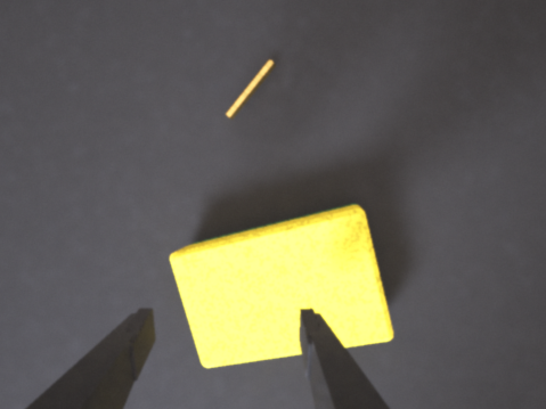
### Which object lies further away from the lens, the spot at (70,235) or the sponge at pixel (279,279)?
spot at (70,235)

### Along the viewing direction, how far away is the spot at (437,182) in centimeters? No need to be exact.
16

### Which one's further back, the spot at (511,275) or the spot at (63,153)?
spot at (63,153)

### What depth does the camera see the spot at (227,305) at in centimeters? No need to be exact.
15

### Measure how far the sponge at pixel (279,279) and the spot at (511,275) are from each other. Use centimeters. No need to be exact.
10

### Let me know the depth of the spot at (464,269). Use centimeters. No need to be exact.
16

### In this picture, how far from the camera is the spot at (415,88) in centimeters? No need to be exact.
15

